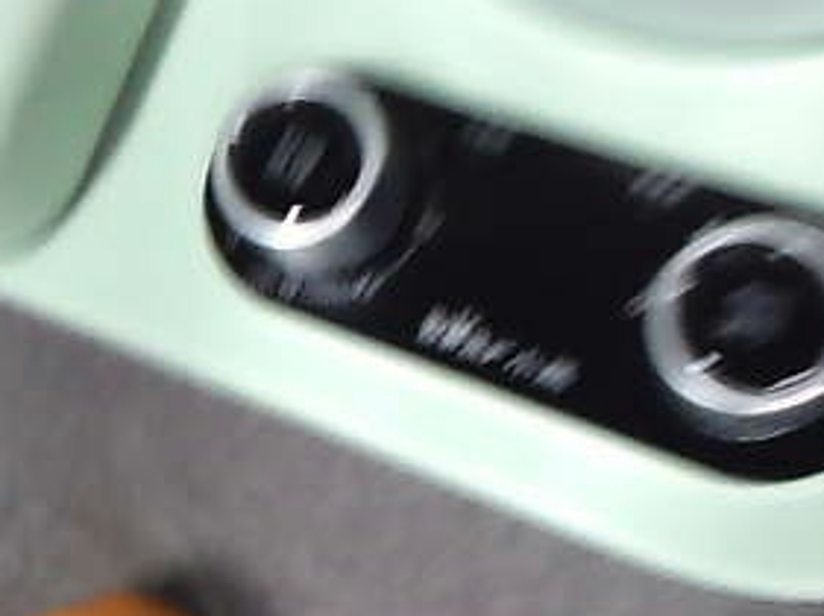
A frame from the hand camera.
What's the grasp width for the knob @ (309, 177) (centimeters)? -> Approx. 3.4 centimeters.
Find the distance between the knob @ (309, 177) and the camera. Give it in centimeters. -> Approx. 23.9 centimeters.
